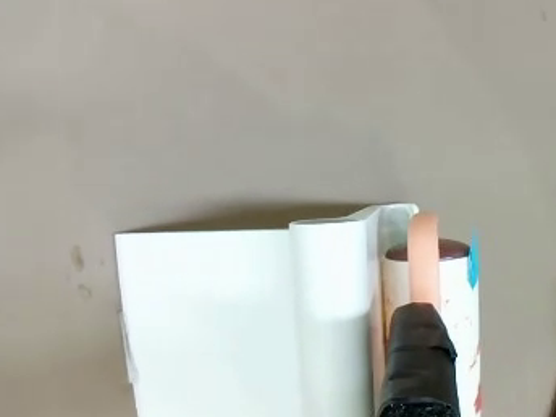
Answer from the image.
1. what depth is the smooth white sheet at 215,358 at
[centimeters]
approximately 22.4 cm
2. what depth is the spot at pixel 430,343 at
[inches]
approximately 6.1 in
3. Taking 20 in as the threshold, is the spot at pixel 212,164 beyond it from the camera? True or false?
false
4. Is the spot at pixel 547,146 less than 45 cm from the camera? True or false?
true
